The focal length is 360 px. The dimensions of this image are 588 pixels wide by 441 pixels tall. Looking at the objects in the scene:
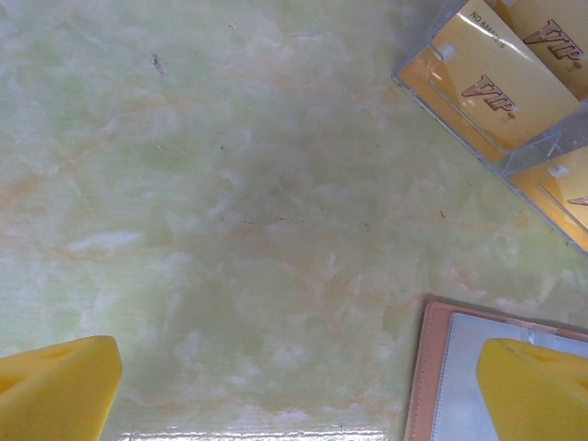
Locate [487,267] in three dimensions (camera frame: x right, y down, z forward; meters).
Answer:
(0.123, 0.030, 0.229)

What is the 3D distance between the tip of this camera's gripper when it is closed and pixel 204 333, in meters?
0.093

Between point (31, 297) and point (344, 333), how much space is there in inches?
5.86

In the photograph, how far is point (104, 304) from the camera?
161mm

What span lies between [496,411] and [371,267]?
11.9 cm

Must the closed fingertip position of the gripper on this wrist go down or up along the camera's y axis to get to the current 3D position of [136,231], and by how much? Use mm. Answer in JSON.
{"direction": "up", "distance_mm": 25}

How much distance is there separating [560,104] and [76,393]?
0.822 feet

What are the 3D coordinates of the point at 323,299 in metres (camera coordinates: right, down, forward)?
(0.016, 0.042, 0.193)

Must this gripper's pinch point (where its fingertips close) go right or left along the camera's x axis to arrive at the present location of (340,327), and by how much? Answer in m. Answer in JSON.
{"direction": "right", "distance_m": 0.024}

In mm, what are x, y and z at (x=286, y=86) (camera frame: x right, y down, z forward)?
(-4, -73, 197)

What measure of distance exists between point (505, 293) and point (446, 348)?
61 mm

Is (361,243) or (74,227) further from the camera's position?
(361,243)

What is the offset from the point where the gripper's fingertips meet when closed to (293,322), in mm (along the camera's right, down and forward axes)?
(-1, 23, 92)

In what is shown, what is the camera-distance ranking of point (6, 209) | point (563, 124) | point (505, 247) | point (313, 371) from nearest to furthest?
point (6, 209) < point (313, 371) < point (563, 124) < point (505, 247)

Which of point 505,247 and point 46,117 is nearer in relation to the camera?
point 46,117

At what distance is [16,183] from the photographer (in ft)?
0.508

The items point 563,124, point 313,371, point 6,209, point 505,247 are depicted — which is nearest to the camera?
point 6,209

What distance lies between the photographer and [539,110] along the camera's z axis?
20.3 centimetres

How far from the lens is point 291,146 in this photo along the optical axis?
0.641 feet

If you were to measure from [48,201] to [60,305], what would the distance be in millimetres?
46

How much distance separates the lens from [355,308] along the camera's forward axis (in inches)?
7.81

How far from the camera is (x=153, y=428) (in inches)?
6.41

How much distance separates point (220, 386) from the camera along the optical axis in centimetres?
17.3

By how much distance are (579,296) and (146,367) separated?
282 mm

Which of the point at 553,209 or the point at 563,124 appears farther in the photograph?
the point at 553,209

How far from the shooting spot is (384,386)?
0.200m

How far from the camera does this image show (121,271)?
0.540 ft
